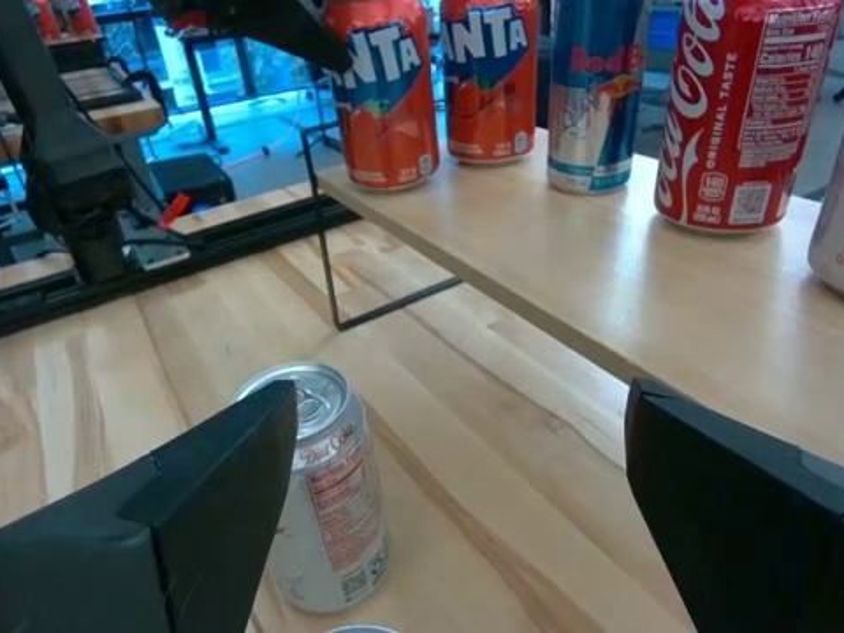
Using the gripper's own axes, the move from the fingertips to the silver can seen at [322, 510] is 51mm left, 114mm down and 110mm forward.
